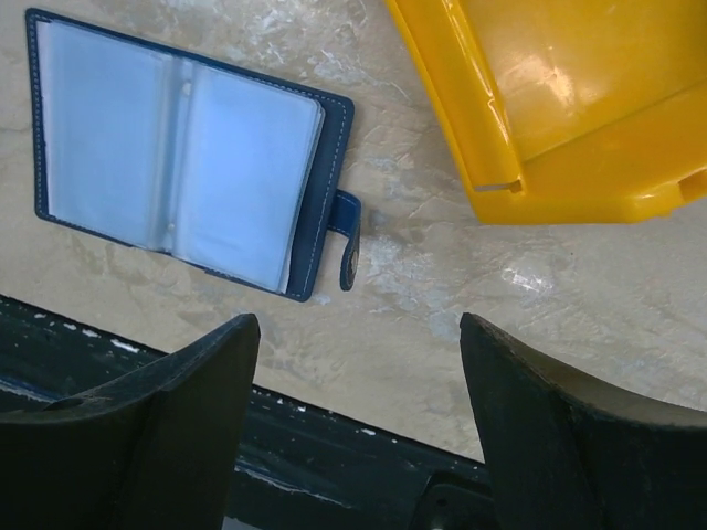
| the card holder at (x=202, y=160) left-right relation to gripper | left |
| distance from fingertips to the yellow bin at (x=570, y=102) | 0.127 metres |
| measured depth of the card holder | 0.204 metres |
